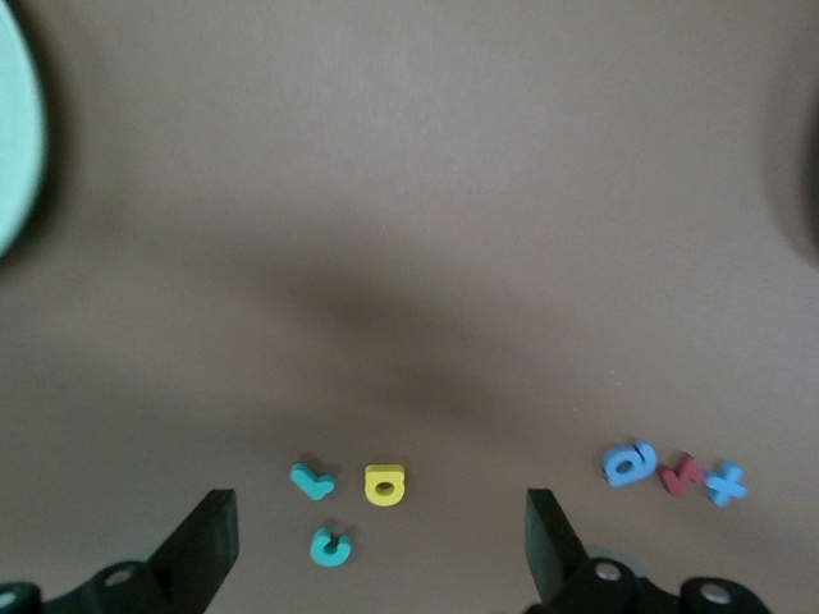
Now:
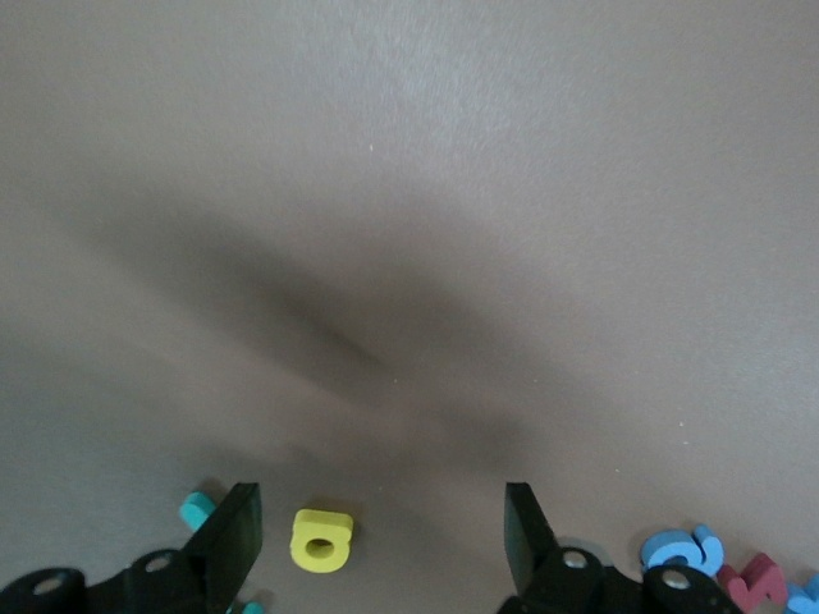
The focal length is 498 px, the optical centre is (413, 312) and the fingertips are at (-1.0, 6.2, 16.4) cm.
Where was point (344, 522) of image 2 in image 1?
[398, 469]
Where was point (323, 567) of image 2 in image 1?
[388, 501]
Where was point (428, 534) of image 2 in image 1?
[454, 470]
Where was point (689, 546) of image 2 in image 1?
[632, 454]
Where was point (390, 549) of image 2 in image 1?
[431, 483]
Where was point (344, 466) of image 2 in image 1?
[393, 431]
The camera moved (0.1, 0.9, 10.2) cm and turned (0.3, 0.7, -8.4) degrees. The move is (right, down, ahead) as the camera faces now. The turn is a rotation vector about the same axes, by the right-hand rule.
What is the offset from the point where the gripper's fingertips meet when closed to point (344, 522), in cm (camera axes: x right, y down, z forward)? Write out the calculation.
Same point in image 1: (398, 469)
Lens distortion: small
Corrected for the turn = (398, 469) rotated by (-0.3, -0.7, 8.4) degrees = (369, 468)
Shift in y = 468 - 522 = -54 px
Pixels from centre = 468 - 312 = 156 px
Depth = (focal length × move down - pixels from centre × move ahead) / shift = (498 × 0.9 - 156 × 10.2) / (-54) = (448.2 - 1591.2) / (-54) = -1143 / (-54) = 21.2 cm
Right of the camera = (x - centre x) × depth / focal length = (344 - 413) × 21.2 / 498 = -2.9 cm
Down from the camera = (y - centre y) × depth / focal length = (522 - 312) × 21.2 / 498 = 8.9 cm
From the fingertips = (right, down, depth) - fingertips = (-2.9, 8.9, 21.2) - (-1.0, 6.2, 16.4) = (-1.9, 2.7, 4.8) cm
Would the fingertips close on that exact spot? no
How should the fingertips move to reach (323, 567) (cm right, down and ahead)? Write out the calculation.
Same point in image 1: (388, 501)
Lens distortion: small
Corrected for the turn = (388, 501) rotated by (-0.3, -0.7, 8.4) degrees = (354, 498)
Shift in y = 498 - 567 = -69 px
Pixels from centre = 498 - 312 = 186 px
Depth = (focal length × move down - pixels from centre × move ahead) / shift = (498 × 0.9 - 186 × 10.2) / (-69) = (448.2 - 1897.2) / (-69) = -1449 / (-69) = 21.0 cm
Right of the camera ≈ -3.9 cm
Down from the camera ≈ 10.9 cm
From the fingertips = (right, down, depth) - fingertips = (-3.9, 10.9, 21.0) - (-1.0, 6.2, 16.4) = (-2.9, 4.7, 4.6) cm
Would the fingertips close on that exact spot? no
